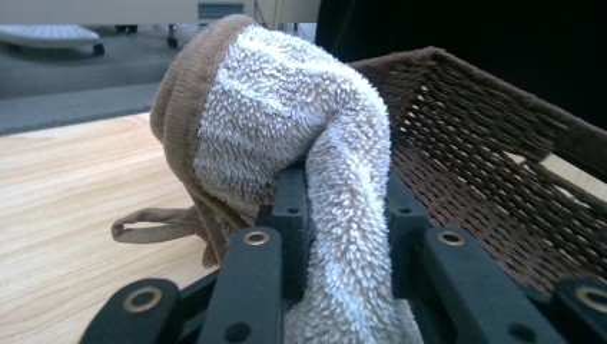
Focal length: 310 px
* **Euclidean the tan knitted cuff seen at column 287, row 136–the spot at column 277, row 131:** 0.3 centimeters
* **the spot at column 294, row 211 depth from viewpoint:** 7.8 centimeters
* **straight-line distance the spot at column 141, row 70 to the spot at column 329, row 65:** 170.3 centimeters
